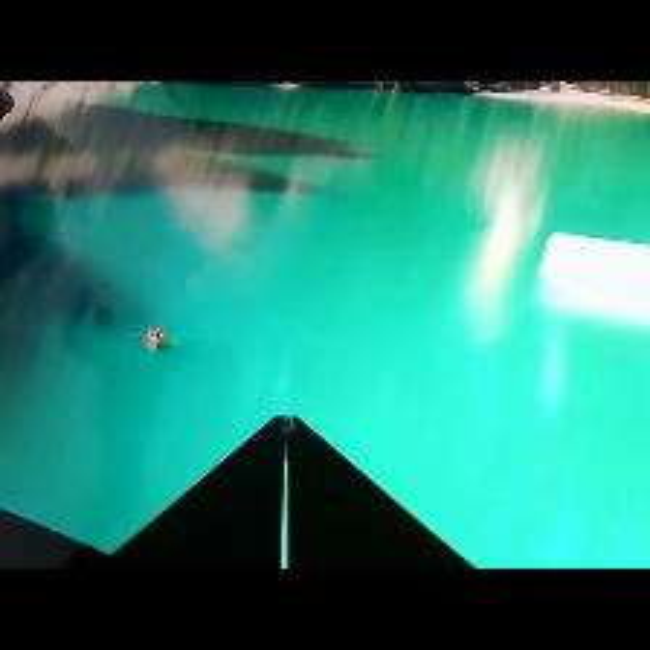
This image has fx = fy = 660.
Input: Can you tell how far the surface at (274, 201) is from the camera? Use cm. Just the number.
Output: 46.4
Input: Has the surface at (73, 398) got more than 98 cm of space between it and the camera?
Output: Nope.
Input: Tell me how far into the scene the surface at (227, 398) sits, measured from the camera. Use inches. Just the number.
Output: 17.0
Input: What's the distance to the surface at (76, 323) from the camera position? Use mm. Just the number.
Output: 498
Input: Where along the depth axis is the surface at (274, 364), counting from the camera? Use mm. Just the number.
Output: 428
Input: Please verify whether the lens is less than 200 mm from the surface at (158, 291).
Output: Nope.
